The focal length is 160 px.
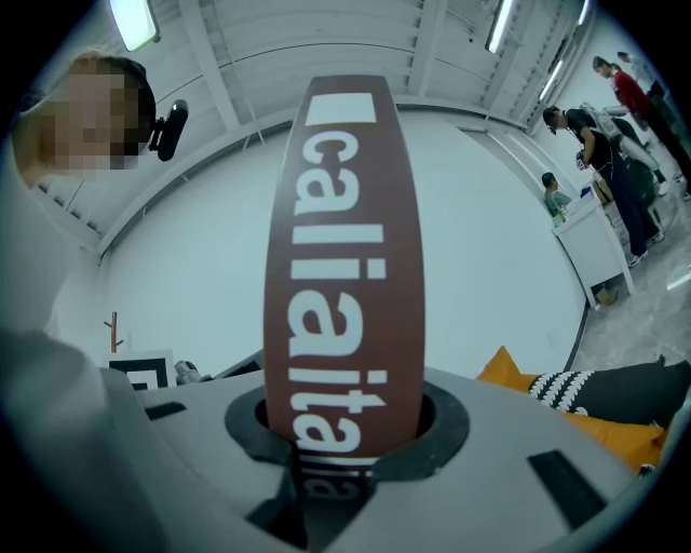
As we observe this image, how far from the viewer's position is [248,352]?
54.5 cm

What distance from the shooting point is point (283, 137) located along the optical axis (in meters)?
1.070

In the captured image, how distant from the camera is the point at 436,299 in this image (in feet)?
2.026

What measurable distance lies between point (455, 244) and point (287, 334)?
2.868 feet

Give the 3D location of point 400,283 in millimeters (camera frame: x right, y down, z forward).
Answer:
(19, 3, 56)

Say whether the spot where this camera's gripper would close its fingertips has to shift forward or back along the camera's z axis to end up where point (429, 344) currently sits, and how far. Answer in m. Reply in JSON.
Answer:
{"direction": "forward", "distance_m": 0.455}

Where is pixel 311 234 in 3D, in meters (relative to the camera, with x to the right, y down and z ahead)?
(-0.013, -0.015, 0.059)

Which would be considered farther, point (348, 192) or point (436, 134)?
point (436, 134)

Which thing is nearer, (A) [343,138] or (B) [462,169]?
(A) [343,138]

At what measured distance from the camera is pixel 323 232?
59 mm

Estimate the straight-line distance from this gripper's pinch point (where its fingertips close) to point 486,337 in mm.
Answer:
800

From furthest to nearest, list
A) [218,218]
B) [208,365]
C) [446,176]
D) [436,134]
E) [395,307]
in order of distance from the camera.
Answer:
[436,134] → [446,176] → [218,218] → [208,365] → [395,307]

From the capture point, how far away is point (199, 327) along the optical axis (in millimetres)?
572

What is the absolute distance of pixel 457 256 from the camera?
0.686 metres

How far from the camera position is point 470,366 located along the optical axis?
1.718 ft

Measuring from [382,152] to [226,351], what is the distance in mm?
790

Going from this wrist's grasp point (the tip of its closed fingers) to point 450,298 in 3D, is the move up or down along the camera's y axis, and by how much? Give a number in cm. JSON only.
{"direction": "down", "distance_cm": 4.3}

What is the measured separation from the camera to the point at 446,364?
0.530 m

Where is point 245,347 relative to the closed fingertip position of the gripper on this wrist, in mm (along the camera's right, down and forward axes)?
(-391, 228, 446)

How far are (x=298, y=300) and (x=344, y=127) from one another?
85 millimetres

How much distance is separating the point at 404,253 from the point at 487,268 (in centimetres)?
91.8

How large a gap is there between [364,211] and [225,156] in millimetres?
1769

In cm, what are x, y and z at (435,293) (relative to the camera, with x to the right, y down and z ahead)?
(37.0, 7.2, 62.7)

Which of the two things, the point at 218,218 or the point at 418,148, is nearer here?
the point at 218,218

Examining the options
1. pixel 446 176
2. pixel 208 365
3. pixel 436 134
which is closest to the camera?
pixel 208 365

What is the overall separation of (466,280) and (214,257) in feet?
4.011

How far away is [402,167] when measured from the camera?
6.0 centimetres
